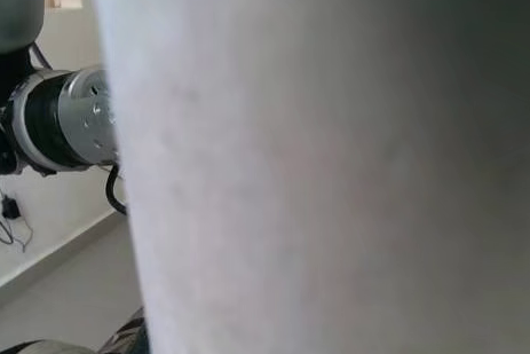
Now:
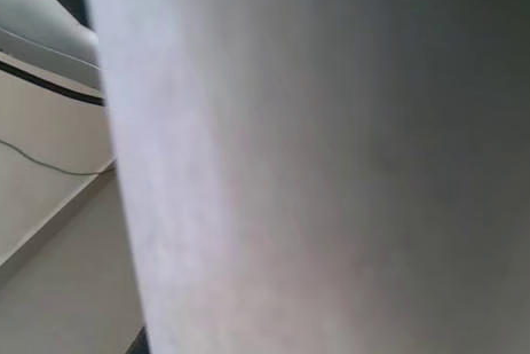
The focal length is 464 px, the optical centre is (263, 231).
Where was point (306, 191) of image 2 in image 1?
out of view
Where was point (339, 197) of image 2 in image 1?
out of view
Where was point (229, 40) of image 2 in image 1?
out of view
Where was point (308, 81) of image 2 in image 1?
out of view
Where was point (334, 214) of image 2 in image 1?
out of view
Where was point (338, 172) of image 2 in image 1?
out of view
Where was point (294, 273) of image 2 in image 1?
out of view
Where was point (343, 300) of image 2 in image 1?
out of view
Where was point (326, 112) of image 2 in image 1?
out of view
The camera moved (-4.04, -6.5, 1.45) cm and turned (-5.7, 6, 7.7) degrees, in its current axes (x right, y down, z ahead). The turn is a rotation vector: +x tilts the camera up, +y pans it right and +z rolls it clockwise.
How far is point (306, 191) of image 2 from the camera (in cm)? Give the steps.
Same point in image 1: out of view, so can't triangulate
Estimated depth ≈ 4.5 cm
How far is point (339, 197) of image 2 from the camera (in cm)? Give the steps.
Same point in image 1: out of view, so can't triangulate
Estimated depth ≈ 4.5 cm
